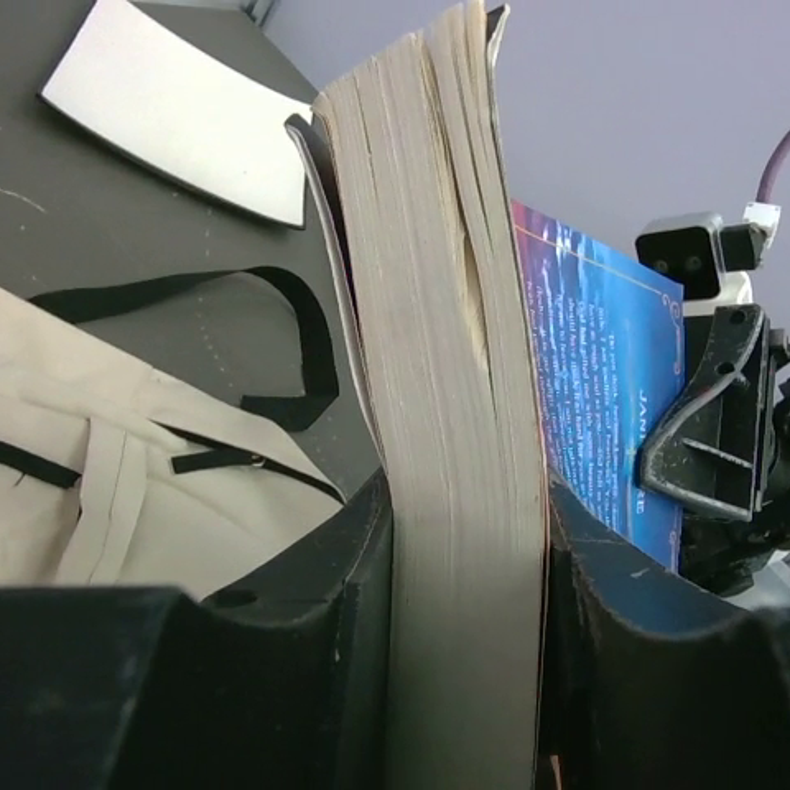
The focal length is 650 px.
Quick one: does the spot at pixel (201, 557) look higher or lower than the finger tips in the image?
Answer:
lower
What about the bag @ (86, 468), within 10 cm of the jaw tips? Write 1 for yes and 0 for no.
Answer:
0
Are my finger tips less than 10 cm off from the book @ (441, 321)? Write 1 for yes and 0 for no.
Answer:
1
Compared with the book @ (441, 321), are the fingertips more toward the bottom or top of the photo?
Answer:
bottom
